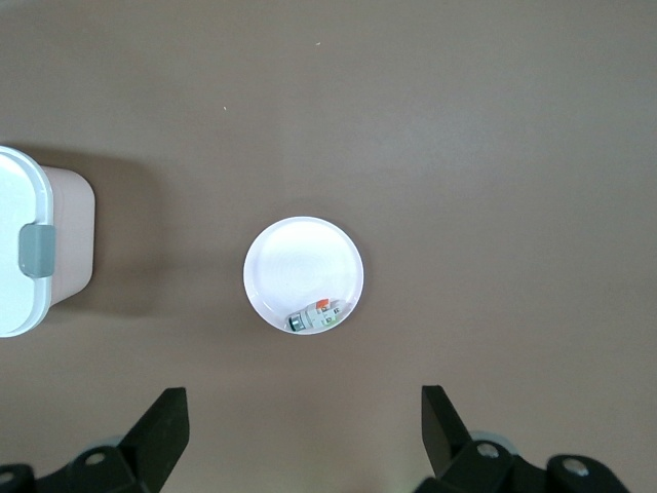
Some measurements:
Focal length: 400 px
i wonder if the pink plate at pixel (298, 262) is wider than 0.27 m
no
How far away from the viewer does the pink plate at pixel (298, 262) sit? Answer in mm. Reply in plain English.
The z-distance from the camera to the pink plate at pixel (298, 262) is 619 mm.
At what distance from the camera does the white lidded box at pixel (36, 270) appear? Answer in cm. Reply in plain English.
The depth of the white lidded box at pixel (36, 270) is 47.5 cm.
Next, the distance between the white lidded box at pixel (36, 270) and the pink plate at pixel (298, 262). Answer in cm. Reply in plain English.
The distance from the white lidded box at pixel (36, 270) to the pink plate at pixel (298, 262) is 33.7 cm.
